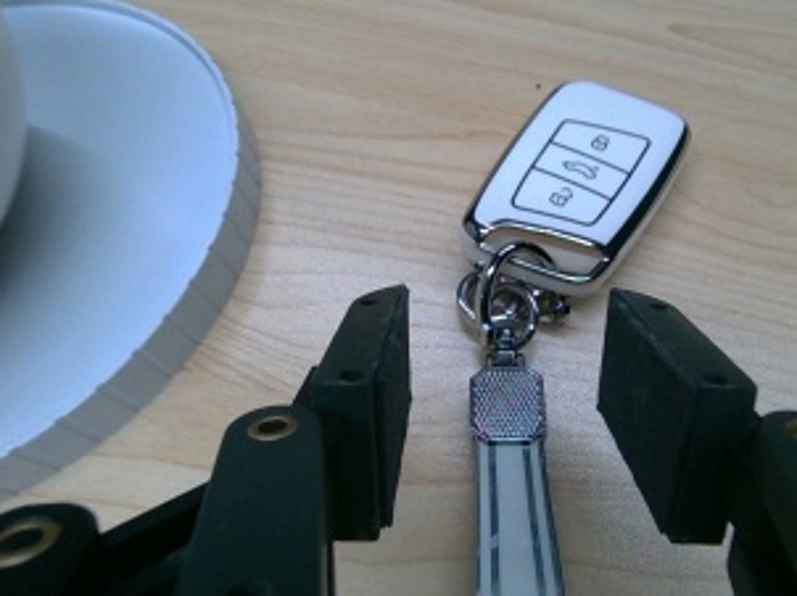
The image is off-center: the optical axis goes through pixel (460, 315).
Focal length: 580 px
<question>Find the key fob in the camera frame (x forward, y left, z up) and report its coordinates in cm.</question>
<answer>(13.6, -2.6, 2.9)</answer>
